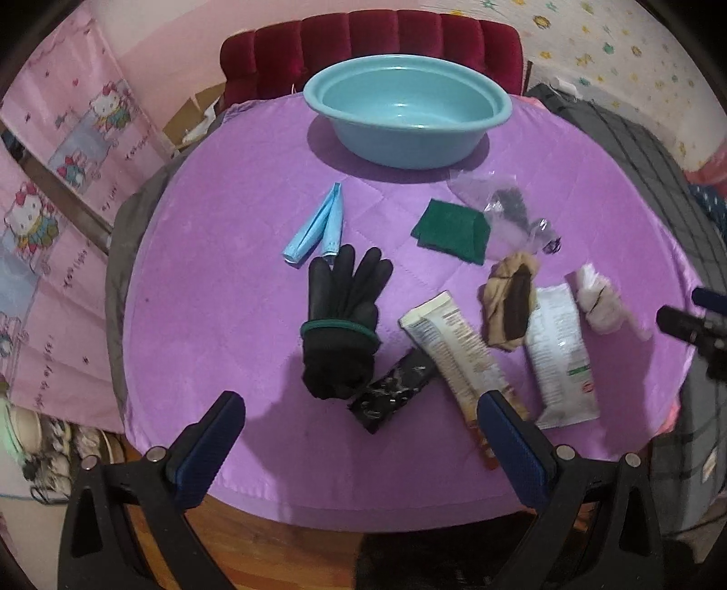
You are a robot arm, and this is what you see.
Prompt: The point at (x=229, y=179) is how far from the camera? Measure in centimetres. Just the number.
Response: 34.4

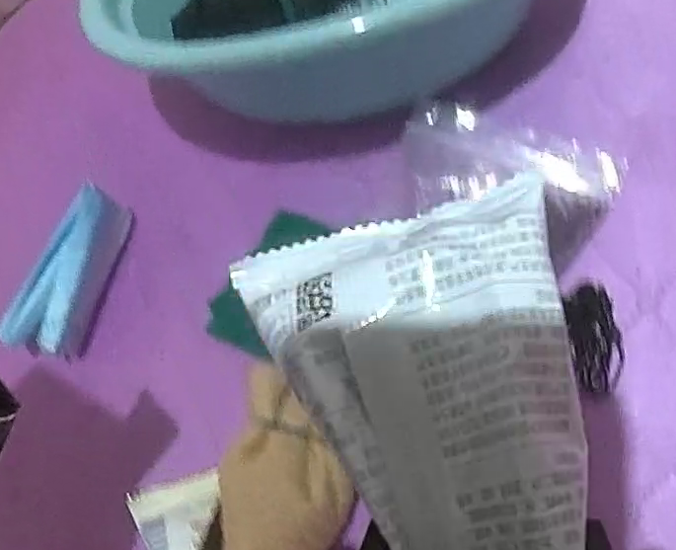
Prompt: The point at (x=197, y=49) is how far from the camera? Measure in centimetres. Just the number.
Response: 22.5

